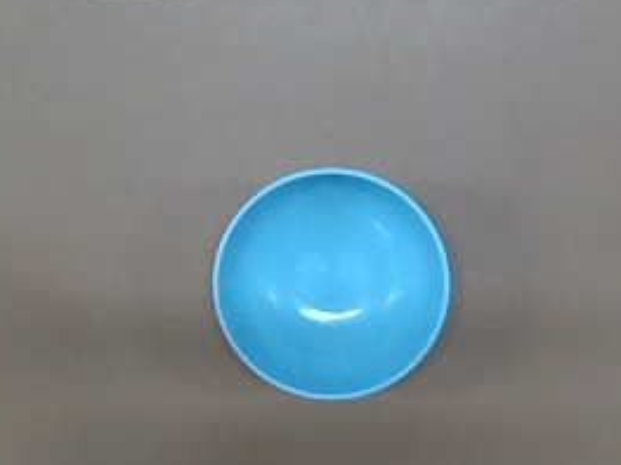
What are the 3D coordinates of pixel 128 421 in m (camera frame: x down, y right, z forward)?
(0.122, -0.117, 0.589)

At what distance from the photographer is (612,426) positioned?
1.887 feet

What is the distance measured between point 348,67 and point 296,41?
0.035 metres

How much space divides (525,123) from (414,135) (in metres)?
0.067

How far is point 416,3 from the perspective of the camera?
550 mm

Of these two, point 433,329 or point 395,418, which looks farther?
point 395,418

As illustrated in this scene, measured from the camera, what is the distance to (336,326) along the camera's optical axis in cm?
55.9

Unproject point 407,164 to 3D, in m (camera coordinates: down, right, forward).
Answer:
(-0.042, 0.059, 0.562)

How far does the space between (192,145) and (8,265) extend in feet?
0.462

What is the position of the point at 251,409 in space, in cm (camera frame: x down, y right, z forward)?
(11.4, -3.8, 58.5)

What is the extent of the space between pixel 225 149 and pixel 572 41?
219mm

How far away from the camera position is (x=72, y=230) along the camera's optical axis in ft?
1.889

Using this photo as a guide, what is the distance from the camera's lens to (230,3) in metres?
0.555

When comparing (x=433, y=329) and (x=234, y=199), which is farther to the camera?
(x=234, y=199)

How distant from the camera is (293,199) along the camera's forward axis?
537 mm

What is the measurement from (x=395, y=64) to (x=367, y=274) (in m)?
0.128

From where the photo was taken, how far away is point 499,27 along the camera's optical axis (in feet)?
1.801

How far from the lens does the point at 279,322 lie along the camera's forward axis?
21.88 inches

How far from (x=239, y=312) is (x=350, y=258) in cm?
7.5

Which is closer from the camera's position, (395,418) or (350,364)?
(350,364)

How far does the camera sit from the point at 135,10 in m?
0.557
